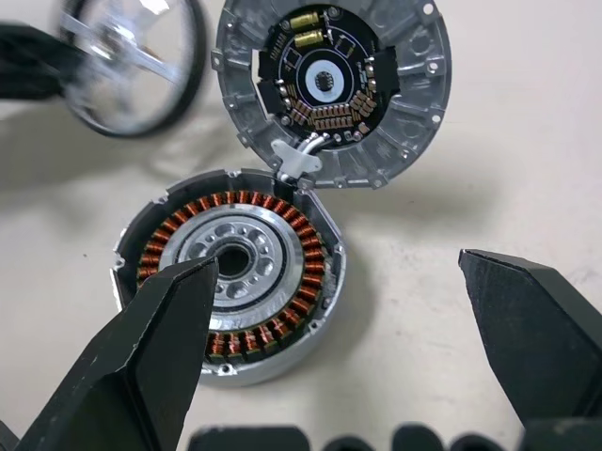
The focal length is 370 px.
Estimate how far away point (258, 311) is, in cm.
14.0
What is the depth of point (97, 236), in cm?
18.5
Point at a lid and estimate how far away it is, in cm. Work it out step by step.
Pixel: (335, 93)
Edges: (222, 94), (448, 94)
Span in the image = 448 - 222 = 226 px
Actual span: about 9.0 cm
Distance from the camera = focal length * actual span / span in the image = 370 * 9.0 / 226 = 14.7 cm
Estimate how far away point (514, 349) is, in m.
0.08
